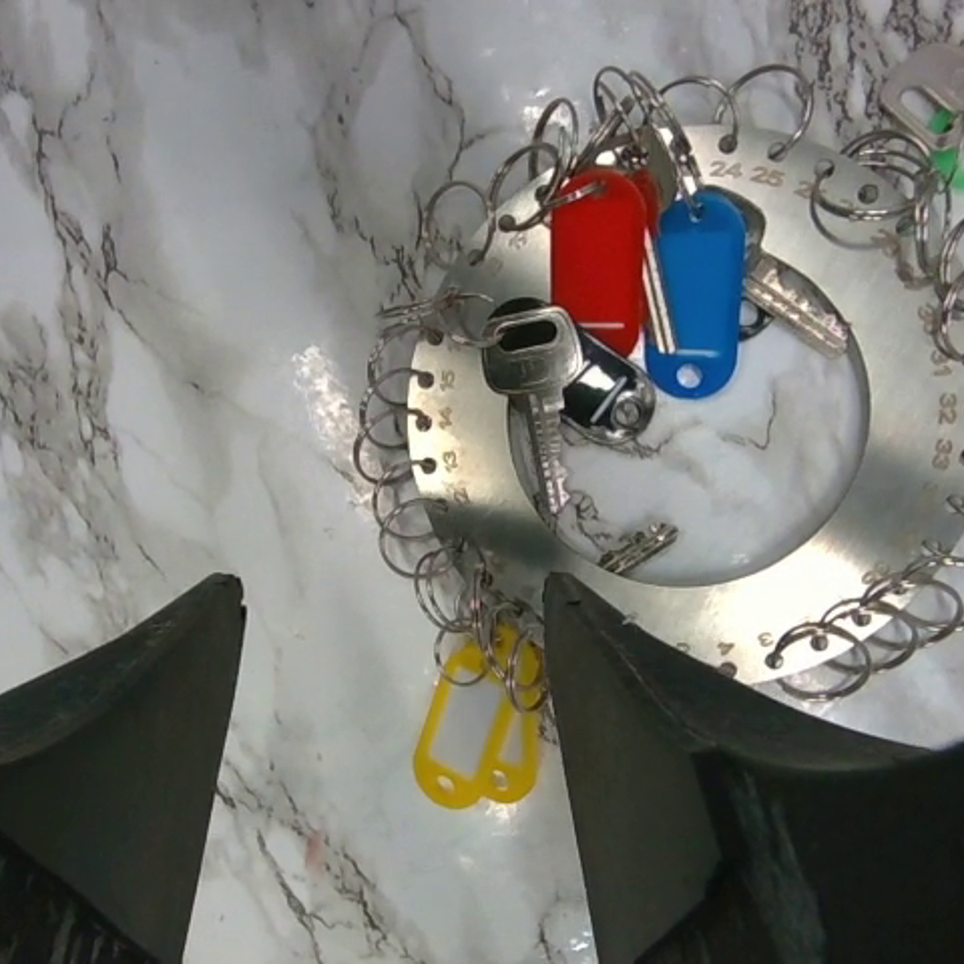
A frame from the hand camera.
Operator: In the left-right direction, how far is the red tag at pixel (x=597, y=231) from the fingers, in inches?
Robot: The left-right offset of the red tag at pixel (x=597, y=231) with respect to the end effector is 1.9 inches right.
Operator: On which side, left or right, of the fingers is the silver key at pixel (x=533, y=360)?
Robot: With respect to the fingers, the silver key at pixel (x=533, y=360) is located on the right.
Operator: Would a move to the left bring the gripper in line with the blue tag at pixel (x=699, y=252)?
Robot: No
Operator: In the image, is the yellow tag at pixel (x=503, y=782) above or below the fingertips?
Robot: The yellow tag at pixel (x=503, y=782) appears below the fingertips in the image.
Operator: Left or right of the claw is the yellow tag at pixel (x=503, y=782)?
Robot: To bring the tool in line with the yellow tag at pixel (x=503, y=782), nudge it right.
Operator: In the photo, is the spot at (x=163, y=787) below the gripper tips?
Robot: Yes.
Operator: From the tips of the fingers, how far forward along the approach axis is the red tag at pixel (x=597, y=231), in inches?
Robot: The along-axis distance from the fingertips to the red tag at pixel (x=597, y=231) works out to 3.3 inches.
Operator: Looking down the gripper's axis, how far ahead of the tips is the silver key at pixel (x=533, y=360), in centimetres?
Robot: Along the tool axis, the silver key at pixel (x=533, y=360) sits beyond the tool tip by 7.1 centimetres.
